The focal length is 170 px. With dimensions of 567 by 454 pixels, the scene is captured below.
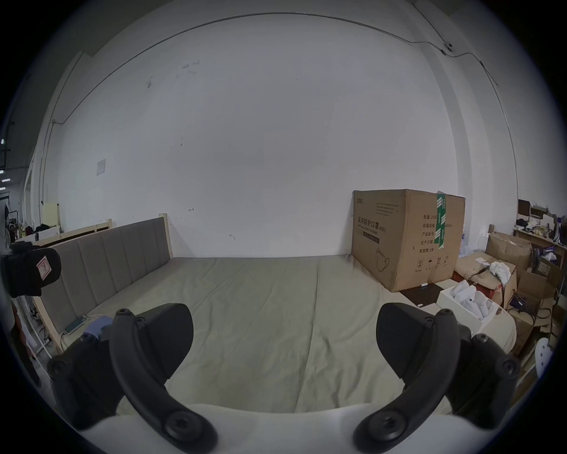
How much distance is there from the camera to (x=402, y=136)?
1.046 metres

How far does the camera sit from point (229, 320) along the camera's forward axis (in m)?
0.543

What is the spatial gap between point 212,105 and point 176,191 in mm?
755

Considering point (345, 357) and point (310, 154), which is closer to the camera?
point (345, 357)

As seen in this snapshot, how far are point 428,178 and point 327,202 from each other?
1017 millimetres

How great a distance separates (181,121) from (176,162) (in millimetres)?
369

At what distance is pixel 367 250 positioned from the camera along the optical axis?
97.0cm

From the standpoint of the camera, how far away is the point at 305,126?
1083 millimetres

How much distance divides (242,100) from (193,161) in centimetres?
61.6

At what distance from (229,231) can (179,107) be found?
1.201m

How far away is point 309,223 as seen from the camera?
120.8cm

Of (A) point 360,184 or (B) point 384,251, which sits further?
(A) point 360,184

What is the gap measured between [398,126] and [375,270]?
1.198m

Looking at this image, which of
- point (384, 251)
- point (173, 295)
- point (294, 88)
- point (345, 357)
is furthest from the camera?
point (294, 88)

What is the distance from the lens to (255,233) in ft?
3.989

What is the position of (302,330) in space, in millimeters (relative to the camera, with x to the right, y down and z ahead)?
(66, 350, 498)

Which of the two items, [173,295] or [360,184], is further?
[360,184]

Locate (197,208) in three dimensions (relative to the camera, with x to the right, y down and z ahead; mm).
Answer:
(-661, -144, 1179)

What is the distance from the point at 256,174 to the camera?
45.07 inches

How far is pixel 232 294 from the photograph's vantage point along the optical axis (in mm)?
725

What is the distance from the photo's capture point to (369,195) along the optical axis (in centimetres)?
94.1

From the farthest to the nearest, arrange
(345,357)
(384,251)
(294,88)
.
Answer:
1. (294,88)
2. (384,251)
3. (345,357)

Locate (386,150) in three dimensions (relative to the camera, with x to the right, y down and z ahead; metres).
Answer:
(0.823, -0.613, 1.083)
